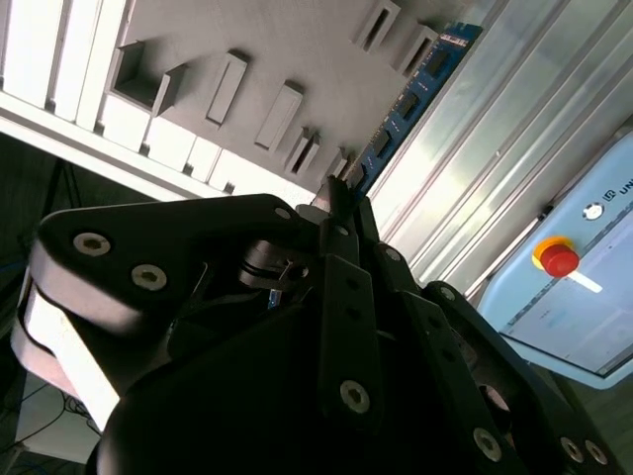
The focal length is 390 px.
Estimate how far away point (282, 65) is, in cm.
29.9
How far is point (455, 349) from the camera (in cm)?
9.1
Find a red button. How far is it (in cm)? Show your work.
Position in the image: (559, 259)
Edges: (546, 248), (571, 272)
Size in pixels = √((571 − 546)² + (272 − 248)²) = 35 px
Actual size ≈ 3.0 cm
Depth = focal length × actual size ÷ size in pixels = 390 × 3.0 ÷ 35 = 33.4 cm
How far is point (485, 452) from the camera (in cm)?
6.7
